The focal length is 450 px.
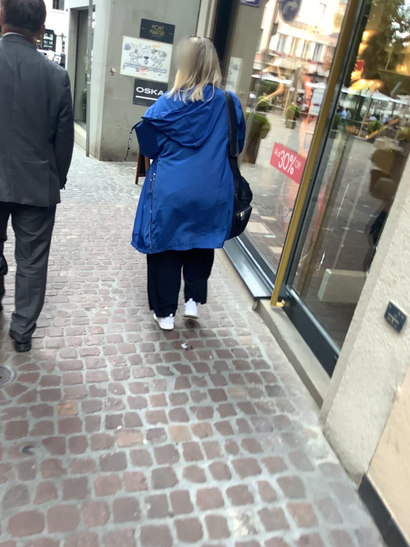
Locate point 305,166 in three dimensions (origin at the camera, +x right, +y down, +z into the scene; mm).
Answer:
(592, -590, 2650)

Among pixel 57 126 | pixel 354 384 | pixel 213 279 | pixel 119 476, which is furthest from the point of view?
pixel 213 279

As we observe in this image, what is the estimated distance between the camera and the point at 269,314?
298 centimetres

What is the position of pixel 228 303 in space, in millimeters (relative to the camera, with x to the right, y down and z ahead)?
(171, 253, 3191)

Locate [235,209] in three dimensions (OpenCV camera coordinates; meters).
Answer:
(0.17, -0.31, 2.44)

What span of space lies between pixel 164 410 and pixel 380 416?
0.92 m

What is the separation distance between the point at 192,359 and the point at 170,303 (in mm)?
428

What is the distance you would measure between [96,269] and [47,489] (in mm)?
2056

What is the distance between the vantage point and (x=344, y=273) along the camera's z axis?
3.15m

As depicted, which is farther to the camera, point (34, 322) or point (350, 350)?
point (34, 322)

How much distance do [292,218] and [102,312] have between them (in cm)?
134

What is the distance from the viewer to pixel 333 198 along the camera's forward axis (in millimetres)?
2791

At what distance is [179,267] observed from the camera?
2625 millimetres

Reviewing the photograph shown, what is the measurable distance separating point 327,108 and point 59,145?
1.49 m

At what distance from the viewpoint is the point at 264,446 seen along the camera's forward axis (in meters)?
1.91

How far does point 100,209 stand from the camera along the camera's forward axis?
4.85 metres

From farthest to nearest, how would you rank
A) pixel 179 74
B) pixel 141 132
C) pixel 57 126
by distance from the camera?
pixel 141 132, pixel 179 74, pixel 57 126

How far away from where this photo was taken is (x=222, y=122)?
2.24 m

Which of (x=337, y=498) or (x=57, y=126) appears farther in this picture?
(x=57, y=126)

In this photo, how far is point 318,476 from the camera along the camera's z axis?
70.9 inches

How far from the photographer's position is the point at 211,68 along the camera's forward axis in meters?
2.15

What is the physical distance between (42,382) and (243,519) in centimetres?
112

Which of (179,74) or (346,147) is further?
(346,147)
